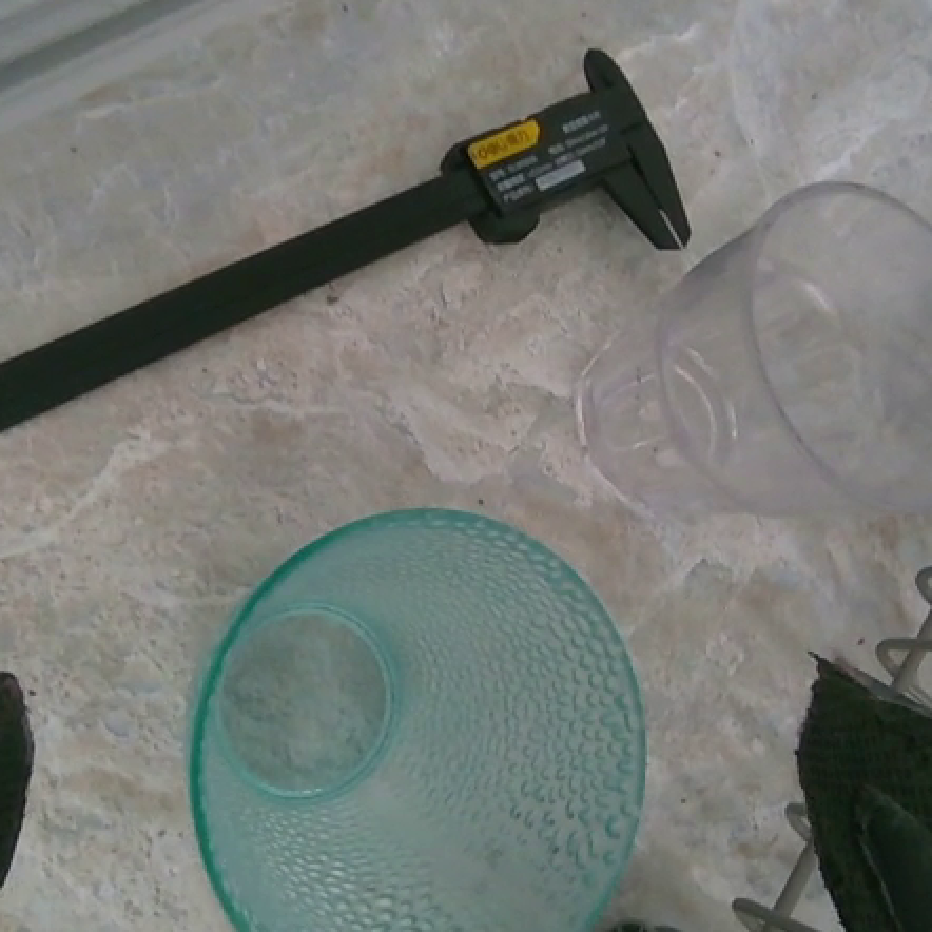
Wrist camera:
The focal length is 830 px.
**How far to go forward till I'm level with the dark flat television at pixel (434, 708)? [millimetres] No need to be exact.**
Not in frame

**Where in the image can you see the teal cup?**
(420, 730)

